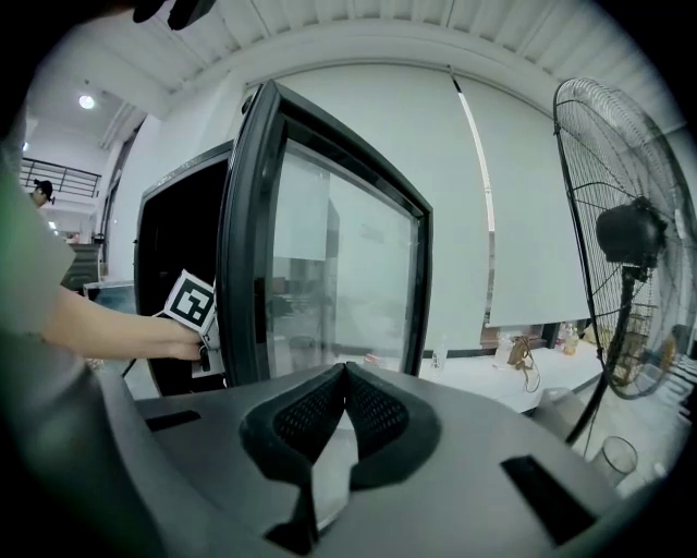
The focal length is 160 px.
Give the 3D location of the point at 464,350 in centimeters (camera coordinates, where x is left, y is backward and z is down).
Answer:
(-63.1, -75.7, 38.0)

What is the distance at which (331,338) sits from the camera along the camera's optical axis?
0.191 metres

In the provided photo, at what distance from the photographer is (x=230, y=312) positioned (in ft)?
0.331

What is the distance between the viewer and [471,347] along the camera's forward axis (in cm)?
75.0

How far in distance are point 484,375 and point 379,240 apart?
859 millimetres

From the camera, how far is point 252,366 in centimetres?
11.9

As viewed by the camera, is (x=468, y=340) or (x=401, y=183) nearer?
(x=401, y=183)

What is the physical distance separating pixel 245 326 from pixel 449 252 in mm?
861

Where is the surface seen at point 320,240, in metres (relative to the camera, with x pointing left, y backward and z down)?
(0.030, -0.170, -0.043)

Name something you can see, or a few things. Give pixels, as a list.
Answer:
- open glass door [327,251]

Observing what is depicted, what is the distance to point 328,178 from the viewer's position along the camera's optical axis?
162 millimetres

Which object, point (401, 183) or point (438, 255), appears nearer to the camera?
point (401, 183)

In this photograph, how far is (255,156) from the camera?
0.107 metres

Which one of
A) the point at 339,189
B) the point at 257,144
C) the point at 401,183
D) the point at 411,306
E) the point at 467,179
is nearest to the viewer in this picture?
the point at 257,144

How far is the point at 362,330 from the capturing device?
0.228 metres

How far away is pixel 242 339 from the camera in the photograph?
4.13 inches

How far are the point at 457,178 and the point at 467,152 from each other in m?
0.210

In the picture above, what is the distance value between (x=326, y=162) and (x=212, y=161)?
140 mm
